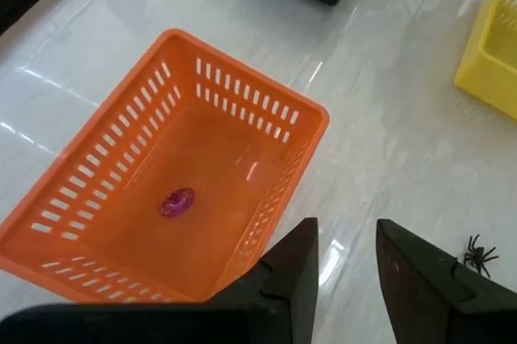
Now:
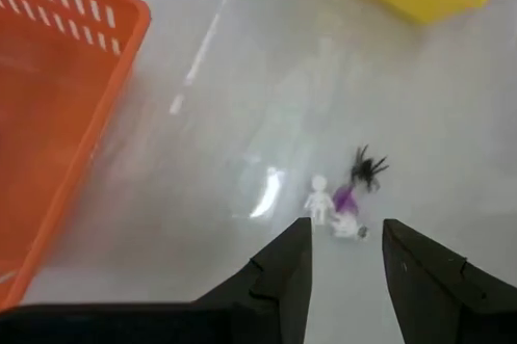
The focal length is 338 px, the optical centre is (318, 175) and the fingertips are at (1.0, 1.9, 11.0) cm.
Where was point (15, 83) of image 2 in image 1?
[218, 164]
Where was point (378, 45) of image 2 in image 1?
[489, 143]
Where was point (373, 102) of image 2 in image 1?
[484, 194]
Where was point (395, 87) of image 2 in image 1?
[504, 181]
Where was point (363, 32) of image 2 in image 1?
[476, 131]
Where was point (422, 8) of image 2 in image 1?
out of view
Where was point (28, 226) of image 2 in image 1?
[205, 272]
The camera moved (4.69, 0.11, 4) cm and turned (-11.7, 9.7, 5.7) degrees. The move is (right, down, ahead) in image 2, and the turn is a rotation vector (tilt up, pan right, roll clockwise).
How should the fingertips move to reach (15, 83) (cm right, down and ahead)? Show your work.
In image 1: (218, 164)
Lens distortion: small
Without the rotation = (218, 164) rotated by (11.7, -9.7, -5.7) degrees = (144, 104)
Shift in x = 144 − 15 = 129 px
Pixels from centre = 144 − 318 = -174 px
Depth = (focal length × move right − pixels from centre × move ahead) ÷ shift = (338 × 4.69 − (-174) × 4) ÷ 129 = (1585.22 − (-696)) ÷ 129 = 2281.22 ÷ 129 = 17.7 cm
Right of the camera ≈ -16.1 cm
Down from the camera ≈ -4.9 cm
Offset = (right, down, depth) − fingertips = (-16.1, -4.9, 17.7) − (1.0, 1.9, 11.0) = (-17.1, -6.8, 6.7) cm
Between the fingers? no
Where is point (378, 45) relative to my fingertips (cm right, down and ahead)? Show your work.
In image 1: (489, 143)
Lens distortion: small
Without the rotation = (489, 143) rotated by (11.7, -9.7, -5.7) degrees = (421, 62)
Shift in x = 421 − 378 = 43 px
Pixels from centre = 421 − 318 = 103 px
Depth = (focal length × move right − pixels from centre × move ahead) ÷ shift = (338 × 4.69 − 103 × 4) ÷ 43 = (1585.22 − 412) ÷ 43 = 1173.22 ÷ 43 = 27.3 cm
Right of the camera = (x − centre x) × depth ÷ focal length = (378 − 318) × 27.3 ÷ 338 = 4.8 cm
Down from the camera = (y − centre y) × depth ÷ focal length = (45 − 175) × 27.3 ÷ 338 = -10.5 cm
Offset = (right, down, depth) − fingertips = (4.8, -10.5, 27.3) − (1.0, 1.9, 11.0) = (3.8, -12.4, 16.3) cm
Between the fingers? no
